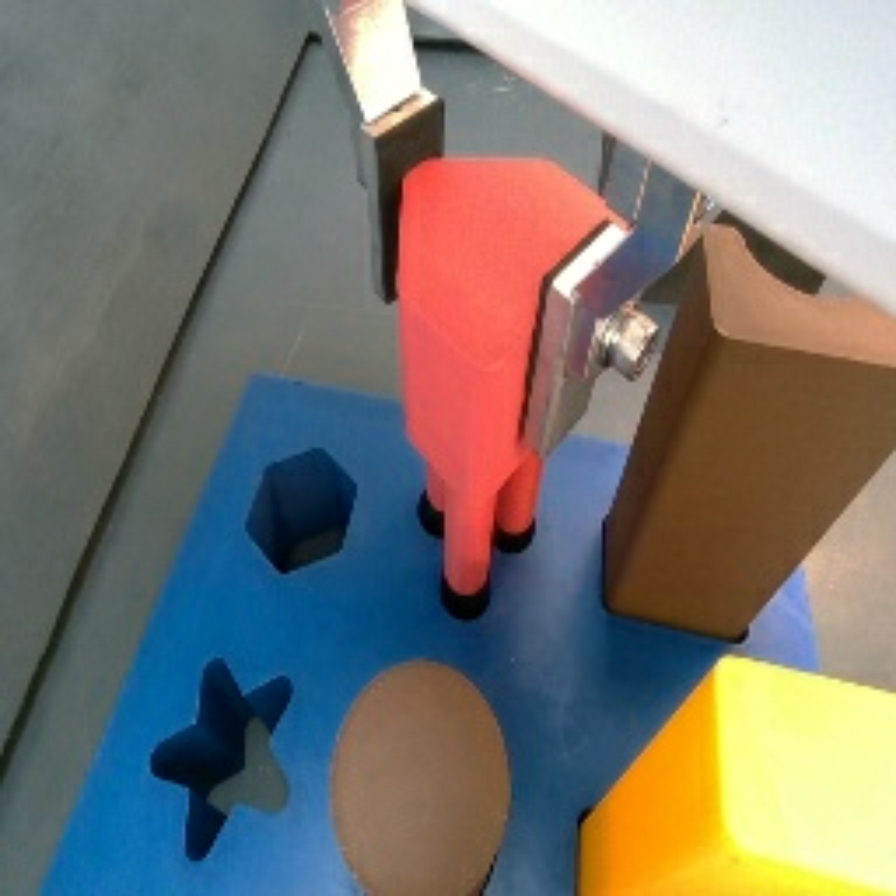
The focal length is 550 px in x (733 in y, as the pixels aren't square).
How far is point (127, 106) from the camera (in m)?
0.328
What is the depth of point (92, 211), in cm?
29.7
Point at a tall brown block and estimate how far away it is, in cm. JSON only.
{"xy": [771, 407], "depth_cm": 12.1}
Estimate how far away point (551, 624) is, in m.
0.192
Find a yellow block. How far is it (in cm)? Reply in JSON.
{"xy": [768, 778], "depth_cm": 7.4}
